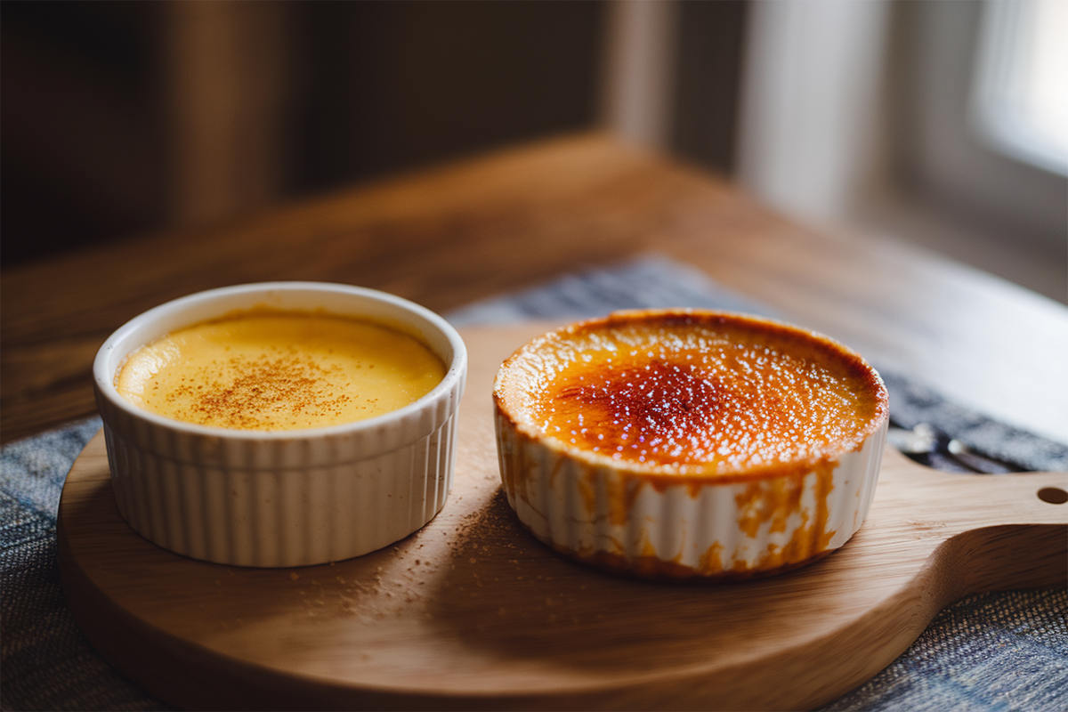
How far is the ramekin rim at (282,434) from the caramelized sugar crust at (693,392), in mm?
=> 106 mm.
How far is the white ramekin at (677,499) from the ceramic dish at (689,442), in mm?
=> 23 mm.
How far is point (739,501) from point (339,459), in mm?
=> 90 mm.
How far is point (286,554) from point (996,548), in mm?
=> 171 mm.
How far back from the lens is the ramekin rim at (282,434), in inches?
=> 13.5 in.
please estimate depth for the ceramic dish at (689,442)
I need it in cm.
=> 36.3 cm.
